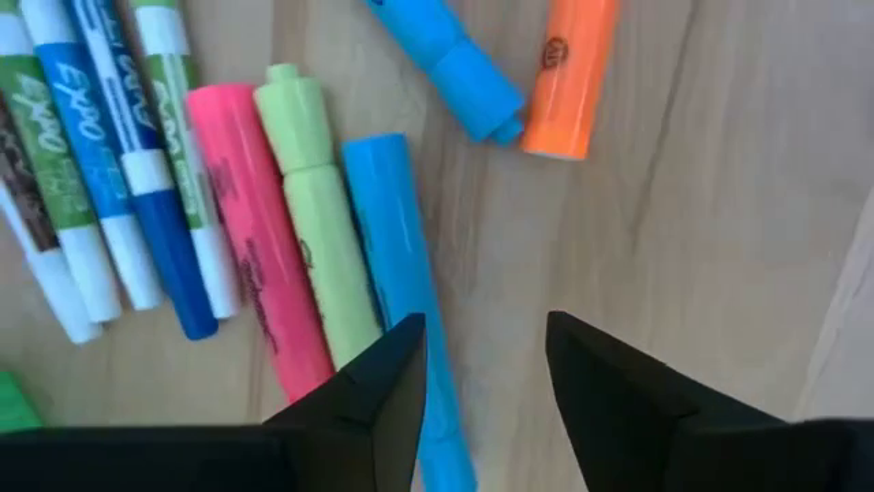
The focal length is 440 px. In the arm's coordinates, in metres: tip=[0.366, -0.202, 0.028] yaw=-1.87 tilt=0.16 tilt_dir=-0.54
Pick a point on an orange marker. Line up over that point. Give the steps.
Orange marker: pixel (572, 74)
Where the gripper would land: (467, 285)
Offset right in the picture ~ 0.025 m
Offset up in the picture ~ 0.063 m
Picture right, in the arm's axes = (cos(yaw), sin(yaw)) = (cos(-1.87), sin(-1.87)) = (-0.295, -0.956)
Picture up, in the arm's axes = (-sin(yaw), cos(yaw)) = (0.956, -0.295)
Move = offset right * picture right + offset up * picture up = 0.025 * (-0.295, -0.956) + 0.063 * (0.956, -0.295) = (0.053, -0.042) m
Target = tip + move = (0.366, -0.202) + (0.053, -0.042) = (0.419, -0.244) m
Distance to move = sqrt(0.053**2 + (-0.042)**2) = 0.068 m
Lined up to begin with (within 0.02 m)? 0.068 >= 0.02, so no
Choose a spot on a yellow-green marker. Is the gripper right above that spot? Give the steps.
Yellow-green marker: pixel (317, 220)
Where the gripper would land: (467, 285)
Offset right in the picture ~ -0.045 m
Offset up in the picture ~ 0.025 m
Picture right, in the arm's axes = (cos(yaw), sin(yaw)) = (cos(-1.87), sin(-1.87)) = (-0.295, -0.956)
Picture up, in the arm's axes = (-sin(yaw), cos(yaw)) = (0.956, -0.295)
Move = offset right * picture right + offset up * picture up = -0.045 * (-0.295, -0.956) + 0.025 * (0.956, -0.295) = (0.037, 0.036) m
Target = tip + move = (0.366, -0.202) + (0.037, 0.036) = (0.403, -0.166) m
Distance to move = sqrt(0.037**2 + 0.036**2) = 0.052 m
Lined up (within 0.02 m)? 0.052 >= 0.02, so no
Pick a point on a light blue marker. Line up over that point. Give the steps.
Light blue marker: pixel (403, 275)
Where the gripper would land: (467, 285)
Offset right in the picture ~ -0.020 m
Offset up in the picture ~ 0.008 m
Picture right, in the arm's axes = (cos(yaw), sin(yaw)) = (cos(-1.87), sin(-1.87)) = (-0.295, -0.956)
Picture up, in the arm's axes = (-sin(yaw), cos(yaw)) = (0.956, -0.295)
Move = offset right * picture right + offset up * picture up = -0.020 * (-0.295, -0.956) + 0.008 * (0.956, -0.295) = (0.014, 0.017) m
Target = tip + move = (0.366, -0.202) + (0.014, 0.017) = (0.380, -0.185) m
Distance to move = sqrt(0.014**2 + 0.017**2) = 0.022 m
Lined up to begin with (within 0.02 m)? 0.022 >= 0.02, so no
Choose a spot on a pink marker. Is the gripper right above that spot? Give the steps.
Pink marker: pixel (253, 233)
Where the gripper would land: (467, 285)
Offset right in the picture ~ -0.064 m
Offset up in the picture ~ 0.021 m
Picture right, in the arm's axes = (cos(yaw), sin(yaw)) = (cos(-1.87), sin(-1.87)) = (-0.295, -0.956)
Picture up, in the arm's axes = (-sin(yaw), cos(yaw)) = (0.956, -0.295)
Move = offset right * picture right + offset up * picture up = -0.064 * (-0.295, -0.956) + 0.021 * (0.956, -0.295) = (0.039, 0.055) m
Target = tip + move = (0.366, -0.202) + (0.039, 0.055) = (0.405, -0.147) m
Distance to move = sqrt(0.039**2 + 0.055**2) = 0.067 m
Lined up (within 0.02 m)? 0.067 >= 0.02, so no
